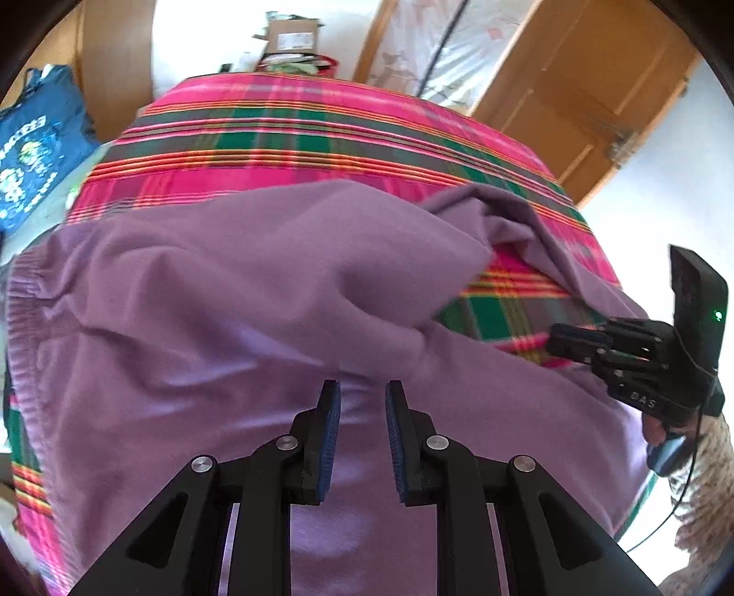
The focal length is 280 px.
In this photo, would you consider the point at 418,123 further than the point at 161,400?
Yes

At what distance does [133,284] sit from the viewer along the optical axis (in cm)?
9.1

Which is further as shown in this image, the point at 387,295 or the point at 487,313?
the point at 487,313

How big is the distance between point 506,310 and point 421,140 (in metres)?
0.247

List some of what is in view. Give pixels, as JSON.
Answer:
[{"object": "purple garment", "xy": [229, 321]}]

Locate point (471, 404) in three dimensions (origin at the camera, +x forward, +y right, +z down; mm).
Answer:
(142, 57, 48)

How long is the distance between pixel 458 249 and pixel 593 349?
14.1 centimetres

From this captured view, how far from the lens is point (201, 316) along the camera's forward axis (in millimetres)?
105

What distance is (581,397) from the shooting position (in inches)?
6.60

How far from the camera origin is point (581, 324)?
0.792 ft

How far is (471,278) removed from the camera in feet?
0.453

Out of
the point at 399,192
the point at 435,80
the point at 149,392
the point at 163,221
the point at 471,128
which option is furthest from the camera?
the point at 435,80

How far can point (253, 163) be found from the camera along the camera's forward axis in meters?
0.200

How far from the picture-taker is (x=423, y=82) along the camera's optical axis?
1.168 m

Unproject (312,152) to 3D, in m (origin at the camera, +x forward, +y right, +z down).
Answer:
(0.228, -0.050, -0.151)

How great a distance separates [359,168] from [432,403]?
209 millimetres

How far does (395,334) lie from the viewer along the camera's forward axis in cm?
11.8

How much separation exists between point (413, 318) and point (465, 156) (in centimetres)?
32.1
